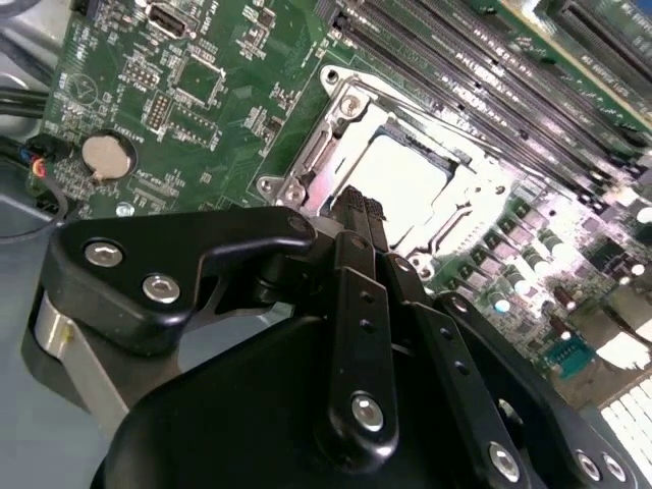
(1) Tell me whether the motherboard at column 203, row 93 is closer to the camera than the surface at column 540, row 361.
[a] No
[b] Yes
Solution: [b] Yes
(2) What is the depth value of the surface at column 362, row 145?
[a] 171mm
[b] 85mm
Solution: [a] 171mm
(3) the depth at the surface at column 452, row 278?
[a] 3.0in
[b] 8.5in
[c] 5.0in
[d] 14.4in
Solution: [b] 8.5in
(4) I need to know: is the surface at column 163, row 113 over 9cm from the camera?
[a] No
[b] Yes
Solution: [b] Yes
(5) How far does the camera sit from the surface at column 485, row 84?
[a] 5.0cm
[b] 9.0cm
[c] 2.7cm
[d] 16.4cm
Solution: [d] 16.4cm
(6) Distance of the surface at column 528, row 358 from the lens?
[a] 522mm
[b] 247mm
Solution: [b] 247mm
